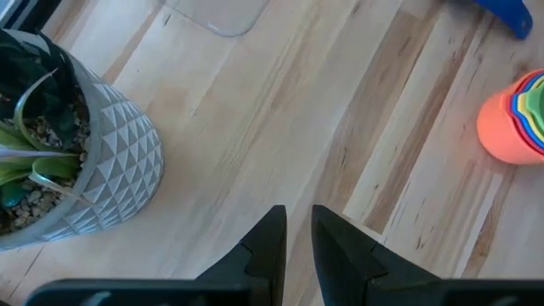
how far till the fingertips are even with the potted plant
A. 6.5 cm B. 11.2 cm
A.

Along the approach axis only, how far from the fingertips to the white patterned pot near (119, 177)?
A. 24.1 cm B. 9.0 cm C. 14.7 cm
B.

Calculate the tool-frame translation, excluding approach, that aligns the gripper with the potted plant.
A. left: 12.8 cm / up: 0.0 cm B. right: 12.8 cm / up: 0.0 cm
A.

